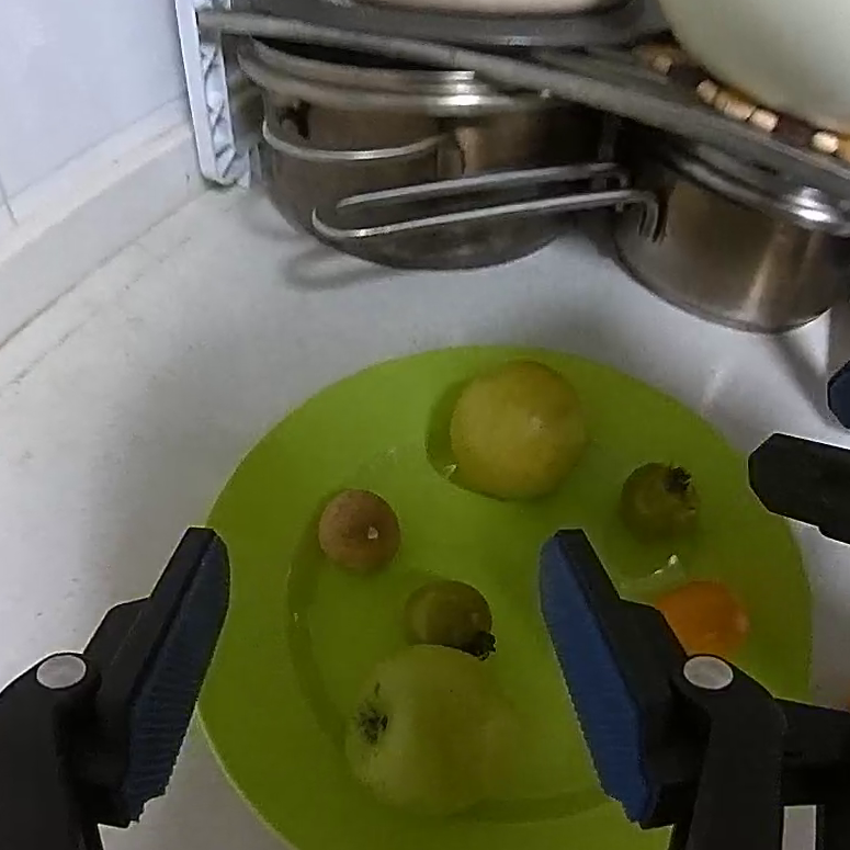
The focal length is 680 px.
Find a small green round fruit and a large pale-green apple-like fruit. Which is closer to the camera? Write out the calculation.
Small green round fruit: at (448, 614), depth ≈ 19.6 cm
Large pale-green apple-like fruit: at (420, 729), depth ≈ 15.4 cm
Depths: 15.4 < 19.6
Answer: large pale-green apple-like fruit
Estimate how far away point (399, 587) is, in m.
0.228
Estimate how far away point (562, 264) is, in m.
0.359
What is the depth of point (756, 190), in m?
0.261
